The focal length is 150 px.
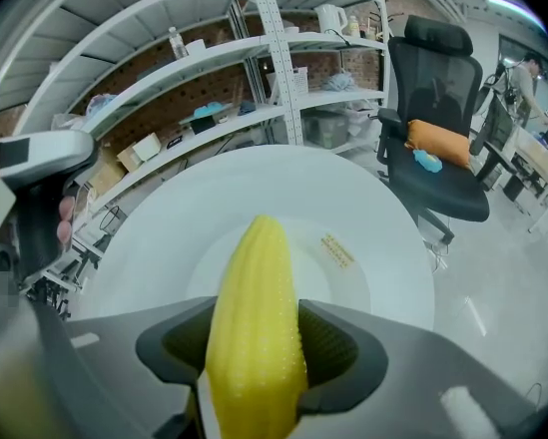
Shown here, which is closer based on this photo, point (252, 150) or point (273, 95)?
point (252, 150)

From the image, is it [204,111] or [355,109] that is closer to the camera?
[204,111]

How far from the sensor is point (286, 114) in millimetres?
825

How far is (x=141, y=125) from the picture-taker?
89.7cm

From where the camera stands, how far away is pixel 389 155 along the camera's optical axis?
1.937ft

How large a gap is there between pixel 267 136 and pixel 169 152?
98.1 cm

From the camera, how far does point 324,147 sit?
3.755 feet

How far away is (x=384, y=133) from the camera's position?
539 millimetres

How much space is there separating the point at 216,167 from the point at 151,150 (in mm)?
799

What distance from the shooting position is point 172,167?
4.049ft

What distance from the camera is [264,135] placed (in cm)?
139.6

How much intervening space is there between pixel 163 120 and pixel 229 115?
664 millimetres

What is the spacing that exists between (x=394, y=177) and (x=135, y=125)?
1809 mm

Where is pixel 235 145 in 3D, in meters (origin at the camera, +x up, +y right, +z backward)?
(0.697, -0.352, -1.295)

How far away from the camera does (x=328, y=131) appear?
1.039 metres

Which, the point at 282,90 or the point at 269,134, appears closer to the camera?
the point at 282,90

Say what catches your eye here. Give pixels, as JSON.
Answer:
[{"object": "plate", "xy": [343, 285]}, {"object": "sticker", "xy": [337, 251]}]

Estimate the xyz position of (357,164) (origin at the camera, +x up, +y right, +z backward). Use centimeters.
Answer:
(50.7, 77.2, -126.4)
